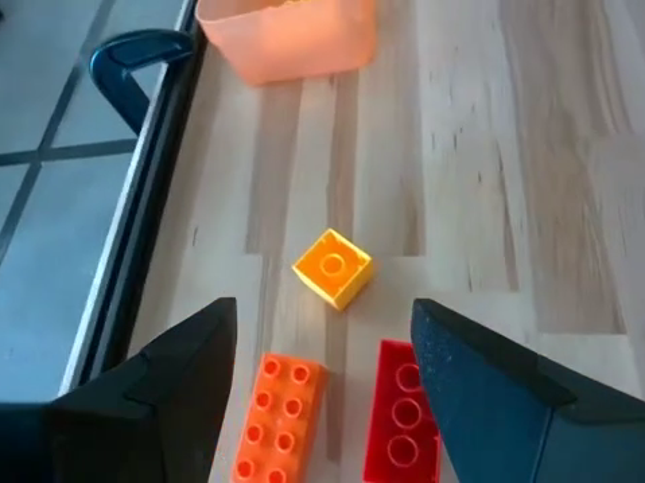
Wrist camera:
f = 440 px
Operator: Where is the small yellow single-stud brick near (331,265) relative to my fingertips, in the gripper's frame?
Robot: 0.011 m right, 0.038 m down, 0.127 m forward.
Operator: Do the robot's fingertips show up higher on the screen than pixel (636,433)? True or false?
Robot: True.
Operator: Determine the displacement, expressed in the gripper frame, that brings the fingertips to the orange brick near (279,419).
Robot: 0.017 m left, 0.098 m down, 0.075 m forward.
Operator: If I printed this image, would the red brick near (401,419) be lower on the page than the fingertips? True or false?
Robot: True.
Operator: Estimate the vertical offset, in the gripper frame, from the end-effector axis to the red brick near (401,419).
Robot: 0.088 m down.
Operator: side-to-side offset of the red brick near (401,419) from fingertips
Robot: 0.040 m right.
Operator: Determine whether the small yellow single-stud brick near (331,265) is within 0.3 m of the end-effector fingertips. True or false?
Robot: True.
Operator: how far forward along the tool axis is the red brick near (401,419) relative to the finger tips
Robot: Around 0.063 m.
